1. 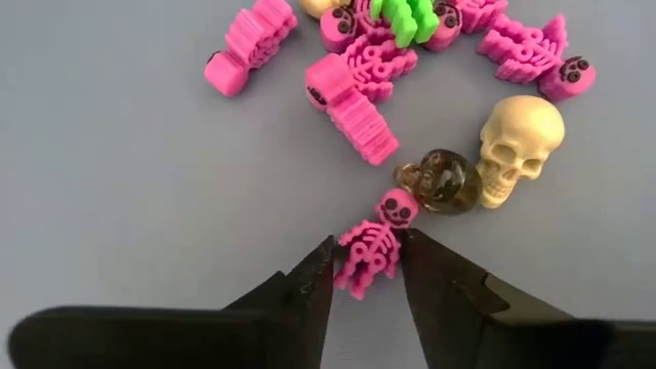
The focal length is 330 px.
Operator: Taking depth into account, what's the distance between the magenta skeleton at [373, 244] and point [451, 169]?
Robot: 3.1 centimetres
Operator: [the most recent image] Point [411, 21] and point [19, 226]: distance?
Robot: roughly 14.2 centimetres
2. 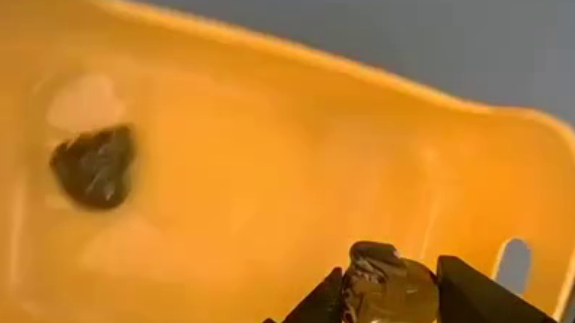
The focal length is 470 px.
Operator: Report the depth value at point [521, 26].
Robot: The camera is 17.2 centimetres from point [521, 26].
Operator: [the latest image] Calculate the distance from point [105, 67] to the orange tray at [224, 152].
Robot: They're about 4.0 centimetres apart.
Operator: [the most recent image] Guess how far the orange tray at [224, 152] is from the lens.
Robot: 14.9 centimetres.
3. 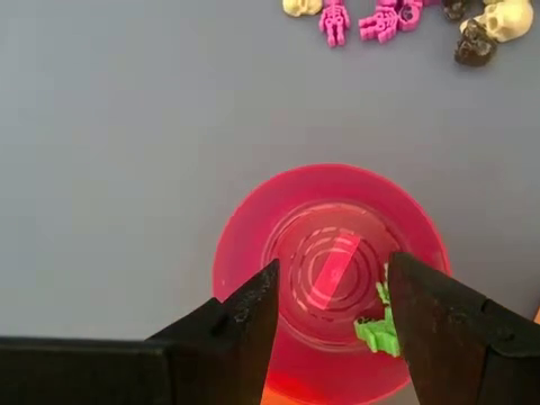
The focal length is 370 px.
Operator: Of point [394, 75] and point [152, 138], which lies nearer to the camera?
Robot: Point [394, 75], it seems.
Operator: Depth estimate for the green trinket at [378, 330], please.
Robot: The camera is 18.8 centimetres from the green trinket at [378, 330].
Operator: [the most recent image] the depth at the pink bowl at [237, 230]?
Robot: Maybe 19.8 centimetres.
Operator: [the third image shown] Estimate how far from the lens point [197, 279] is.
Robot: 24.4 centimetres from the camera.
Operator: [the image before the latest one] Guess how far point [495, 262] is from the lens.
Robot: 14.1 centimetres, roughly.
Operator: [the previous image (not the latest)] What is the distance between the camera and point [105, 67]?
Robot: I'd say 13.5 centimetres.
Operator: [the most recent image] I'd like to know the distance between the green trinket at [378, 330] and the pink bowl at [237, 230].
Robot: Looks like 9.1 centimetres.
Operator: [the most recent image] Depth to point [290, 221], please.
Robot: Point [290, 221] sits about 21.9 centimetres away.
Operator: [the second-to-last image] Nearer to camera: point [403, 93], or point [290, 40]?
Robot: Point [403, 93] is the nearer one.
